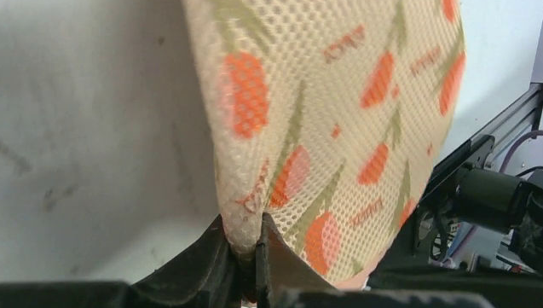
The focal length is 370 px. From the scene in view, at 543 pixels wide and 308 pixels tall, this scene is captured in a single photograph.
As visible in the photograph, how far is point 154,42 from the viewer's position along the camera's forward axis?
151mm

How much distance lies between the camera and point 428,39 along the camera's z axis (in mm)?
182

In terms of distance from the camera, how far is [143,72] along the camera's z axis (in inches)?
5.89

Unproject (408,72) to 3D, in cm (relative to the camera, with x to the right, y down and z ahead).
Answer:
(6.5, -3.8, 17.9)

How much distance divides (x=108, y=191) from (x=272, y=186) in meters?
0.068

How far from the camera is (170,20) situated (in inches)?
6.04

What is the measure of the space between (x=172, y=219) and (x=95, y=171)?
0.045 metres

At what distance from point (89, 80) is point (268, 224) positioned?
0.085 meters

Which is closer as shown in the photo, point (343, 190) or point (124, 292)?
point (124, 292)

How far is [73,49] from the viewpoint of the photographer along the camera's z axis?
0.428ft

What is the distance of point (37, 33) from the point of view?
122 mm

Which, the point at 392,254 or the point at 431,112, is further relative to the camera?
the point at 392,254

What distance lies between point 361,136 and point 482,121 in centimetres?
34.9

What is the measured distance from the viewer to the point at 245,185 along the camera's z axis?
0.119 meters

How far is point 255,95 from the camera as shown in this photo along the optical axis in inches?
4.78

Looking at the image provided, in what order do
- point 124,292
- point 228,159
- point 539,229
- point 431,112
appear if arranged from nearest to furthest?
point 124,292
point 228,159
point 431,112
point 539,229

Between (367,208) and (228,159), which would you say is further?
(367,208)

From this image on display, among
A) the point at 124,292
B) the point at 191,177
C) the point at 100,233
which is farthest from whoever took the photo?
the point at 191,177

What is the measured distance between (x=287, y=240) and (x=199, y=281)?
0.079m

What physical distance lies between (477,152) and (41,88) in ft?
1.481

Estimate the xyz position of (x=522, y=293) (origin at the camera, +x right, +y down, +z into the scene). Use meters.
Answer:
(0.117, 0.065, 0.170)

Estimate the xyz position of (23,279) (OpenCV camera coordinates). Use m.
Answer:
(-0.094, 0.047, 0.133)

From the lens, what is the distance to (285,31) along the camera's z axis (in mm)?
128
